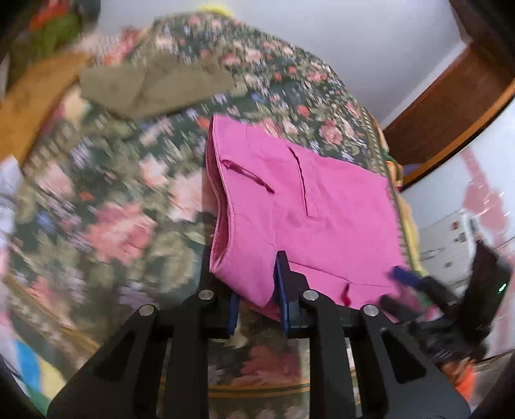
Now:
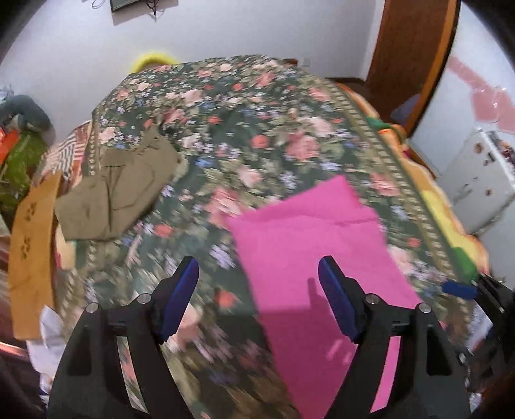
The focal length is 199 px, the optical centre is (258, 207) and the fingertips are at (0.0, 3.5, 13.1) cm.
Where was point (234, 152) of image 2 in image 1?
[284, 105]
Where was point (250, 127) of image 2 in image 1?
[300, 98]
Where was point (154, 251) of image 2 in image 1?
[187, 133]
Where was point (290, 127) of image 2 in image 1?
[329, 114]
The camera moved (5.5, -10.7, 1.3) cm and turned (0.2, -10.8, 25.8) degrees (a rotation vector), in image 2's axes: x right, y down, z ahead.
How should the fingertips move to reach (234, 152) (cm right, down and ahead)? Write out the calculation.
In image 1: (284, 105)
Lens distortion: too large to triangulate
Depth by eye ~ 29.1 cm
Right of the camera ~ -3.6 cm
Down from the camera ~ -8.4 cm
From the fingertips = (right, down, depth) - fingertips = (-3.6, -8.4, 29.1) - (0.0, 3.5, 13.1) = (-3.6, -11.9, 16.0) cm
Would closing now pinch that exact spot? no
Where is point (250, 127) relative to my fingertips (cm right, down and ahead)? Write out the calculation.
In image 1: (300, 98)
Lens distortion: too large to triangulate
Depth by eye ~ 32.0 cm
Right of the camera ~ -1.4 cm
Down from the camera ~ -13.7 cm
From the fingertips = (right, down, depth) - fingertips = (-1.4, -13.7, 32.0) - (0.0, 3.5, 13.1) = (-1.4, -17.2, 18.9) cm
Would closing now pinch that exact spot? no
